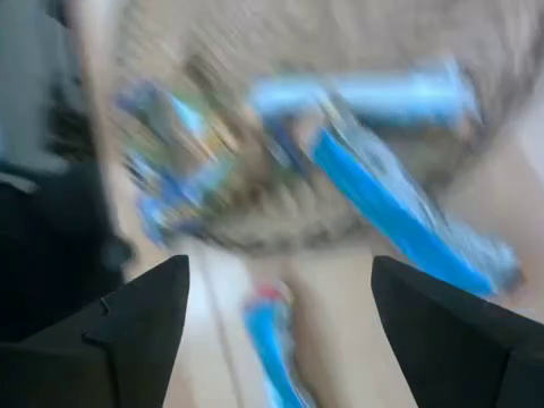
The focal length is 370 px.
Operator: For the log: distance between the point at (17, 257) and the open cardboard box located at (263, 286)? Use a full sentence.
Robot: This image doesn't seem to have an open cardboard box in it.
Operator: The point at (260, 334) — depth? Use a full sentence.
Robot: The point at (260, 334) sits 24.6 cm from the camera.
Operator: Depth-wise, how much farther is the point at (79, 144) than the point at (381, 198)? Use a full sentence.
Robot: The extra depth of the point at (79, 144) over the point at (381, 198) is 16.4 cm.
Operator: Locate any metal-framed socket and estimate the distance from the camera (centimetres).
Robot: I can't spot any metal-framed socket.
